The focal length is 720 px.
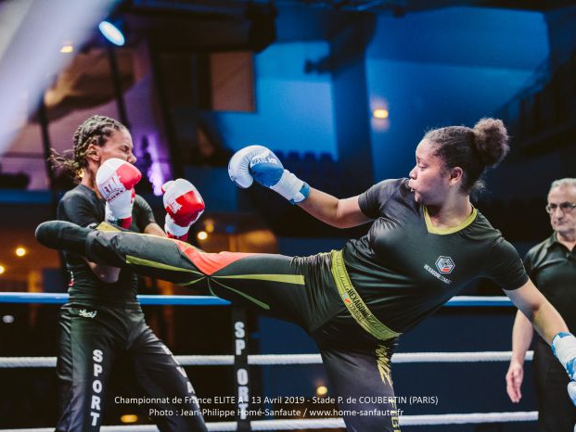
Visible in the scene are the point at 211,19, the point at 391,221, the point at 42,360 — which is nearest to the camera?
the point at 391,221

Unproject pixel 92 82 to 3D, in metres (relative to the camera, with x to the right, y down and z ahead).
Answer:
(-2.42, -1.65, 8.82)

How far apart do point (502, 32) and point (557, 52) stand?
937 mm

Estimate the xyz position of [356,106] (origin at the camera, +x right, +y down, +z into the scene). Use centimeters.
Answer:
(98, -157, 1030)

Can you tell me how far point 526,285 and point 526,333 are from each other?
2.36ft

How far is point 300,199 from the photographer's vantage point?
6.83 ft

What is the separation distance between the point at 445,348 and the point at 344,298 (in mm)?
7800

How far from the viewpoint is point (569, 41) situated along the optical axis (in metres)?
10.2

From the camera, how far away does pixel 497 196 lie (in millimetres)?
10661

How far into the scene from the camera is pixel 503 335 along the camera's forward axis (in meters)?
9.56

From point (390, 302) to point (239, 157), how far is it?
0.58m

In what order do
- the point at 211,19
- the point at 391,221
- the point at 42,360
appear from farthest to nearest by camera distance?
the point at 211,19 > the point at 42,360 > the point at 391,221

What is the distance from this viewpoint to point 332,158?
10.3m

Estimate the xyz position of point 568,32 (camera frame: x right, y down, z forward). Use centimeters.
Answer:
(399, -261, 1028)

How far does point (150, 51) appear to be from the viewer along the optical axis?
9.04m

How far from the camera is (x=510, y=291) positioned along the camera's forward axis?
2.06m

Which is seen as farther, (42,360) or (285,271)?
(42,360)

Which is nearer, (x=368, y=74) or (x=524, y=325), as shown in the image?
(x=524, y=325)

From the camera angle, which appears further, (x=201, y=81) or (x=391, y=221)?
(x=201, y=81)

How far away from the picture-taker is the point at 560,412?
262cm

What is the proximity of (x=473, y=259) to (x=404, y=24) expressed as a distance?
30.5 ft

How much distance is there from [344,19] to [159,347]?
867 cm

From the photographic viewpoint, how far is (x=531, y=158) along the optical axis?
10.6 metres
